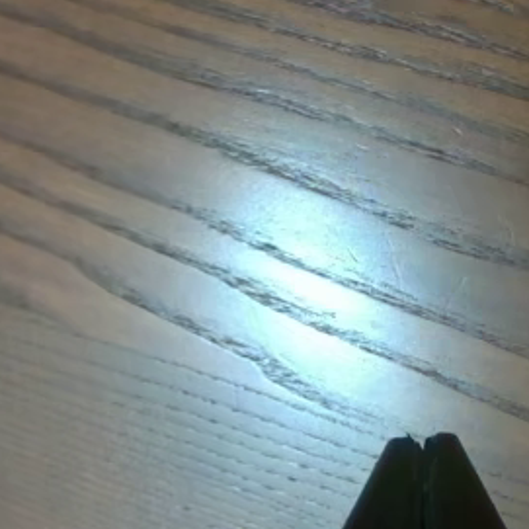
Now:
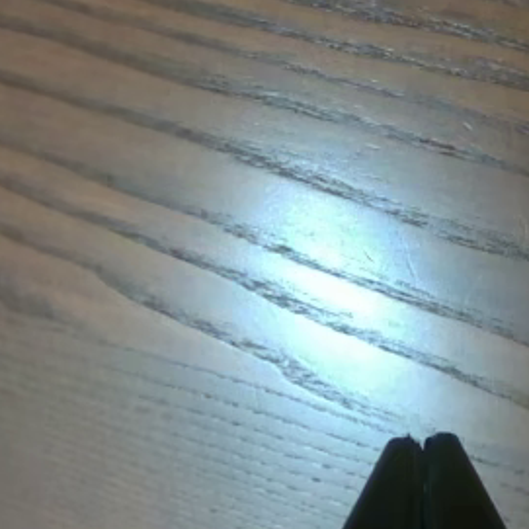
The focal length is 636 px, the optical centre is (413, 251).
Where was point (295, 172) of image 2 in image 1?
[283, 170]
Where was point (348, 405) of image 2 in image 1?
[327, 405]
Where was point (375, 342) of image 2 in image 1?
[357, 343]
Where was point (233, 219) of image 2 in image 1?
[218, 215]
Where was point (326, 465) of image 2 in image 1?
[303, 465]
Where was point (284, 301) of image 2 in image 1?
[266, 299]
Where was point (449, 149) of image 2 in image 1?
[439, 153]
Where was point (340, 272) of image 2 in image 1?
[325, 272]
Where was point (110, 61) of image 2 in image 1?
[98, 51]
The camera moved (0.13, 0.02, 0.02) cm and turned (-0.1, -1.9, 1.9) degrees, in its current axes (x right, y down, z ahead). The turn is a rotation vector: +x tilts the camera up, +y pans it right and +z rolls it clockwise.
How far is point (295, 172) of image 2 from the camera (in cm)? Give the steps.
In image 1: (283, 170)
Lens distortion: small
With the camera's turn undone = (283, 170) rotated by (0.1, 1.9, -1.9) degrees = (302, 173)
Disparity in x = 302 - 295 = 7 px, too small to triangulate
Estimated depth: about 13.0 cm
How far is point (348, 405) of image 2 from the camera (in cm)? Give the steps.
In image 1: (327, 405)
Lens distortion: small
With the camera's turn undone = (327, 405) rotated by (0.1, 1.9, -1.9) degrees = (354, 406)
Disparity in x = 354 - 348 = 6 px, too small to triangulate
Estimated depth: about 15.2 cm
